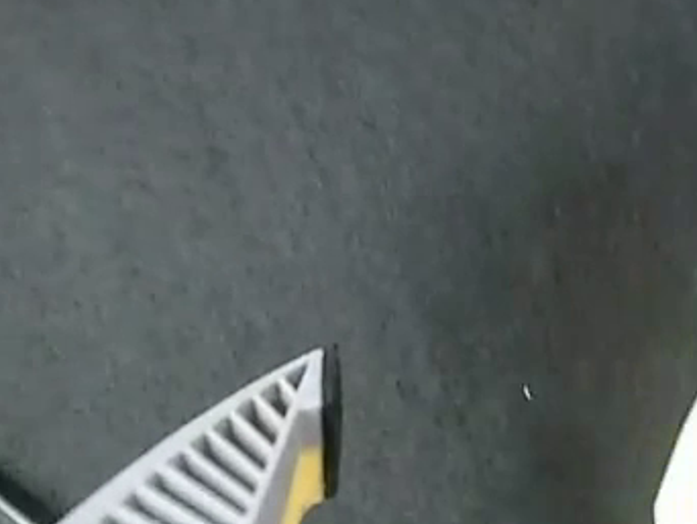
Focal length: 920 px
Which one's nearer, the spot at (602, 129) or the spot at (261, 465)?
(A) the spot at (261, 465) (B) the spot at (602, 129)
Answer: (A) the spot at (261, 465)
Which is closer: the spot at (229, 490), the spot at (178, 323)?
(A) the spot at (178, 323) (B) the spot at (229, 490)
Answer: (B) the spot at (229, 490)
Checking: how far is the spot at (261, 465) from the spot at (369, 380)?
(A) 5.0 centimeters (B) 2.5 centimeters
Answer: (A) 5.0 centimeters
